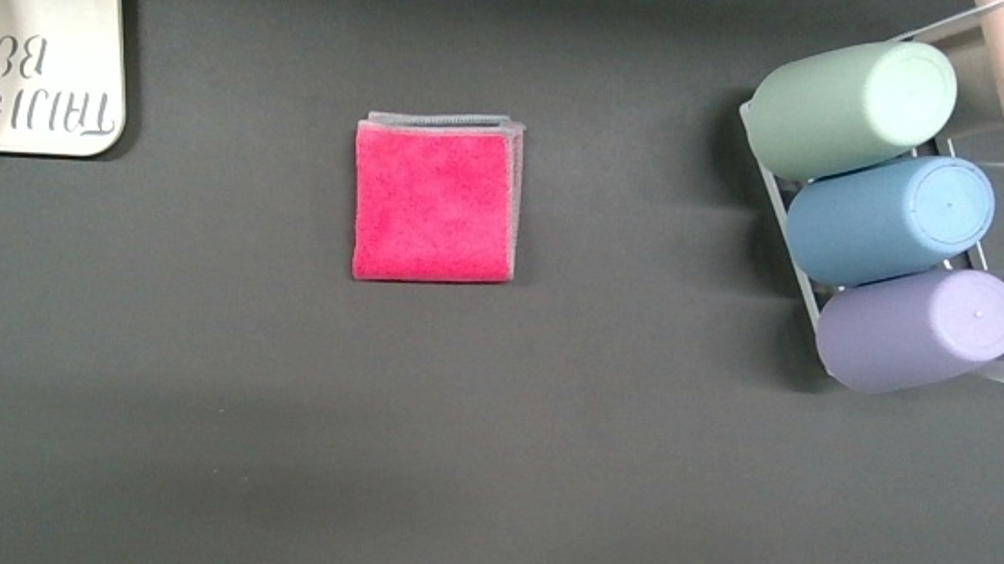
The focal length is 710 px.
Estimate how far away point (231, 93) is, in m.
0.52
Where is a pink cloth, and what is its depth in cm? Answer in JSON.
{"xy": [438, 180], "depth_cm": 51.0}
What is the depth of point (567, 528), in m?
0.58
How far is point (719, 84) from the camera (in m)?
0.51
